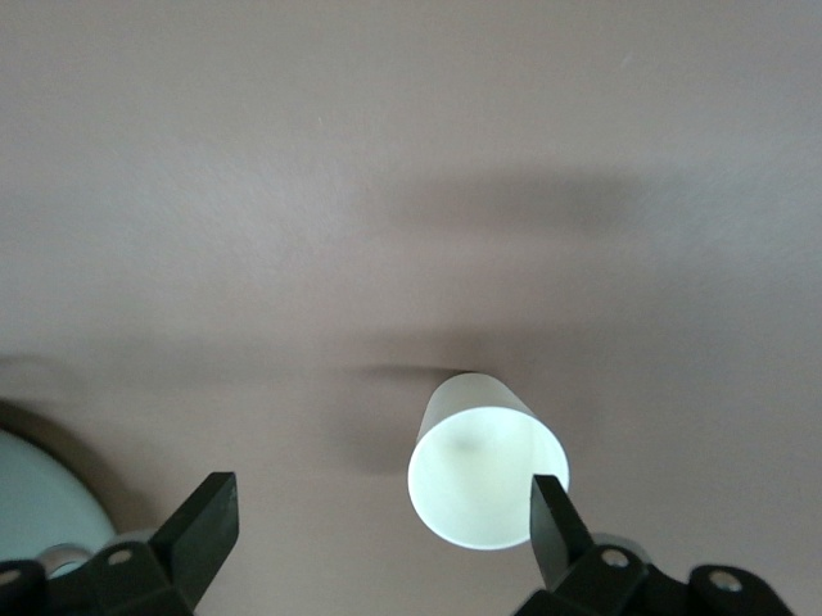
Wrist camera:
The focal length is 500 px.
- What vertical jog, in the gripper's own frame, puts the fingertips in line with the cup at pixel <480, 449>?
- The up/down offset of the cup at pixel <480, 449> from the tool axis, in the gripper's own frame, is 39 mm down.
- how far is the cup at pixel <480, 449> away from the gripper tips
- The distance separating the cup at pixel <480, 449> from the fingertips is 166 mm.
